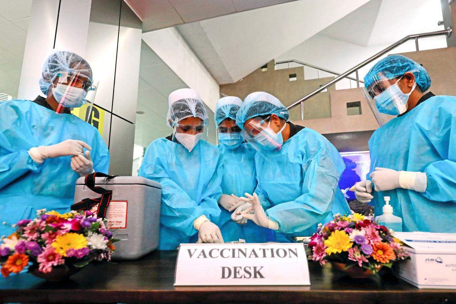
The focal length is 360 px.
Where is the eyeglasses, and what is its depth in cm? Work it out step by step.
Pixel: (79, 83)
Edge pixels: (57, 75), (96, 89)
Apparent span = sqrt((96 - 57)^2 + (89 - 75)^2) = 41 px
Physical span: about 15.9 cm
Depth = focal length * physical span / apparent span = 360 * 15.9 / 41 = 139.6 cm
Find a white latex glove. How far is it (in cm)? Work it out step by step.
Pixel: (58, 150)
Edge pixels: (29, 154), (89, 145)
Apparent span = sqrt((89 - 29)^2 + (154 - 145)^2) = 61 px
Physical span: about 20.7 cm
Depth = focal length * physical span / apparent span = 360 * 20.7 / 61 = 122.2 cm
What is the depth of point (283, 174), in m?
1.391
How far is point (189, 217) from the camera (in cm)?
122.9
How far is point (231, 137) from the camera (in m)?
1.627
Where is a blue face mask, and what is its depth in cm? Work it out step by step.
Pixel: (393, 100)
Edge pixels: (377, 108), (416, 86)
Apparent span = sqrt((416 - 377)^2 + (108 - 86)^2) = 45 px
Physical span: about 16.8 cm
Depth = focal length * physical span / apparent span = 360 * 16.8 / 45 = 134.4 cm
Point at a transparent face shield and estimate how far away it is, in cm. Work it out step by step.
Pixel: (384, 98)
Edge pixels: (377, 74), (390, 119)
Apparent span = sqrt((390 - 377)^2 + (119 - 74)^2) = 47 px
Physical span: about 18.2 cm
Depth = focal length * physical span / apparent span = 360 * 18.2 / 47 = 139.4 cm
